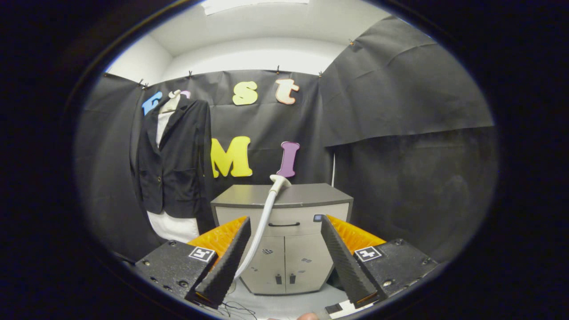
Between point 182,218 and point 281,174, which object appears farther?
point 281,174

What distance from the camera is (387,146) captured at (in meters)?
0.517

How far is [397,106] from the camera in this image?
37.6 centimetres

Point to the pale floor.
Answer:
(284, 304)

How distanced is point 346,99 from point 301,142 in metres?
0.522

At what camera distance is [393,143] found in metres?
0.480

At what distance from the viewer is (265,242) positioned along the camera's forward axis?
1.561ft

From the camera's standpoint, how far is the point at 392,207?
0.475 metres

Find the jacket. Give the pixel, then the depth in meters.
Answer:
(173, 155), 0.470 meters

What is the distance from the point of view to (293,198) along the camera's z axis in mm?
548

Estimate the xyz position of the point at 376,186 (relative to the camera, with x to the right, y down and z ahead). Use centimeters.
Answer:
(42.5, 13.8, 59.2)

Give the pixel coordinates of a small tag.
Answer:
[318, 218]

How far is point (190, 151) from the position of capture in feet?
1.650

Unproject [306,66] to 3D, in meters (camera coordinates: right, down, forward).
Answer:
(0.167, -1.026, 1.033)

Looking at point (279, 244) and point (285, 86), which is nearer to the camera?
point (279, 244)

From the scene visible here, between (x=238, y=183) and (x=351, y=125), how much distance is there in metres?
0.845

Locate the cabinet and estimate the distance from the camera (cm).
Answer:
[282,235], 48.1 cm

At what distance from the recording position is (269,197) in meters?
0.489

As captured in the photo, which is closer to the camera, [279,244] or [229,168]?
[279,244]

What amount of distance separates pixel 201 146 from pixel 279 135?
24.17 inches

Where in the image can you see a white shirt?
(174,226)

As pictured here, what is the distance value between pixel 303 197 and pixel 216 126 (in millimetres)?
797
